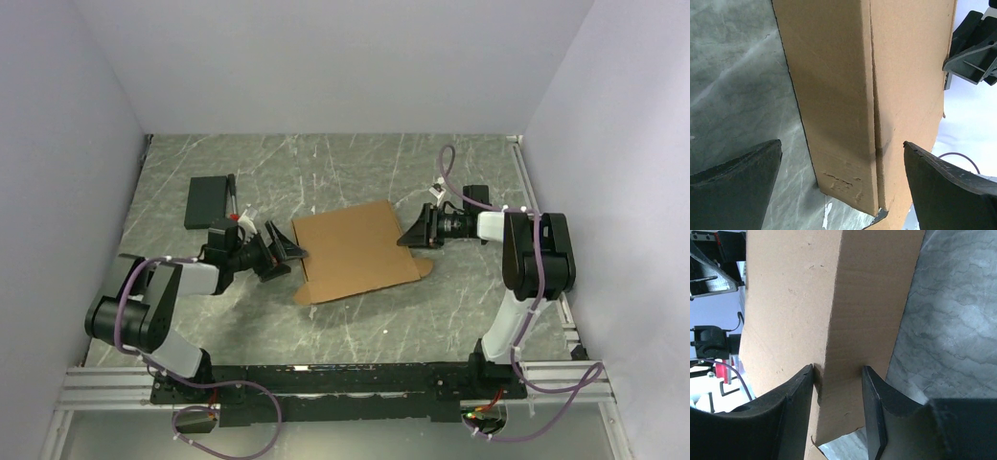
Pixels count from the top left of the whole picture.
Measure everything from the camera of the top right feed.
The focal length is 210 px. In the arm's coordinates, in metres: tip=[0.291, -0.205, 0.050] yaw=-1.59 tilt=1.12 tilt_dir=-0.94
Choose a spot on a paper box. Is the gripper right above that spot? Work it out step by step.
Paper box: at (838, 74)
Spot straight below the gripper: (841, 144)
Error right in the image: about -0.011 m
Error up in the image: about 0.050 m
Image right, in the arm's axes = (cos(yaw), sin(yaw)) = (cos(-1.59), sin(-1.59)) = (-0.019, -1.000)
Image up, in the arm's axes = (-sin(yaw), cos(yaw)) = (1.000, -0.019)
Move = error right * image right + error up * image up = -0.011 * (-0.019, -1.000) + 0.050 * (1.000, -0.019) = (0.050, 0.010) m
New position = tip + move = (0.291, -0.205) + (0.050, 0.010) = (0.341, -0.195) m
Length of the move = sqrt(0.050^2 + 0.010^2) = 0.051 m
Lined up (within 0.02 m)? 0.051 >= 0.02, so no
